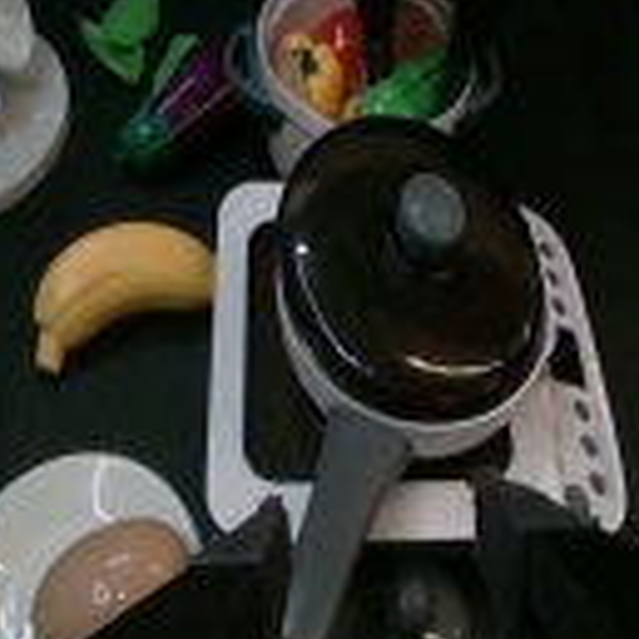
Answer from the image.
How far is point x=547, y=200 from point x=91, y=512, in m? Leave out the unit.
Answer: 0.289
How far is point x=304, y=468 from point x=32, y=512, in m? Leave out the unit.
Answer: 0.117
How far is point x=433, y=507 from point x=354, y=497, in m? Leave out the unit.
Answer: 0.048
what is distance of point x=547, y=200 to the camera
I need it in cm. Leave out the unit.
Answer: 46.1
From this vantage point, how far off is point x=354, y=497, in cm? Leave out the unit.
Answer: 27.3
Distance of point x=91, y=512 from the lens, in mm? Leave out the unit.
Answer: 333
